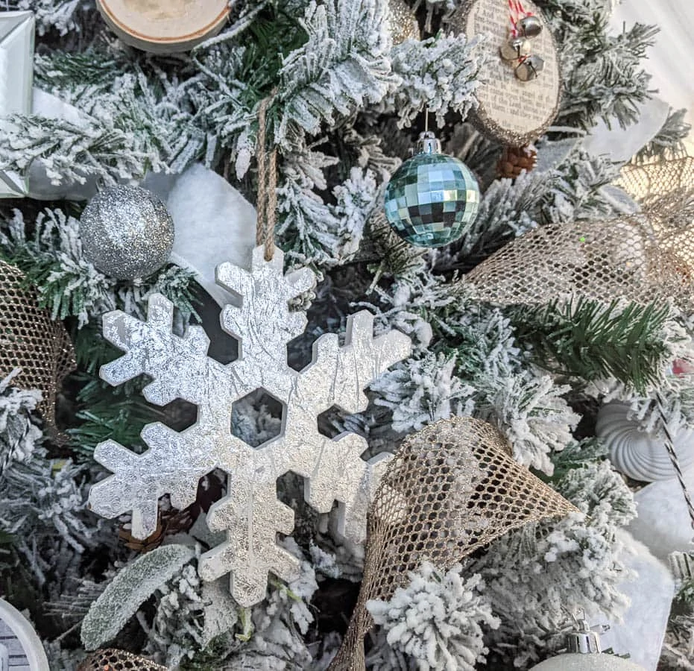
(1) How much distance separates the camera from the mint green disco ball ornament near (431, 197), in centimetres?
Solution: 62.0 centimeters.
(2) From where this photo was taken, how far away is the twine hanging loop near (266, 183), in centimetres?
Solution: 63.7 centimeters.
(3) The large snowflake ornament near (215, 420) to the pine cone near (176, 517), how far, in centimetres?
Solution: 7.2 centimeters.
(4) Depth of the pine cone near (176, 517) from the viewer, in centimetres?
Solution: 62.9 centimeters.
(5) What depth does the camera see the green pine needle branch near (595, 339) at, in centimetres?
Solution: 65.0 centimeters.
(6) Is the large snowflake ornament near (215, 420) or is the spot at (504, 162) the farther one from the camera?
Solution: The spot at (504, 162).
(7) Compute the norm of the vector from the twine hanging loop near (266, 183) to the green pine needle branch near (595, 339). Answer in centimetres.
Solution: 22.6 centimeters.
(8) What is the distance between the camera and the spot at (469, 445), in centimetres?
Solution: 59.8 centimeters.
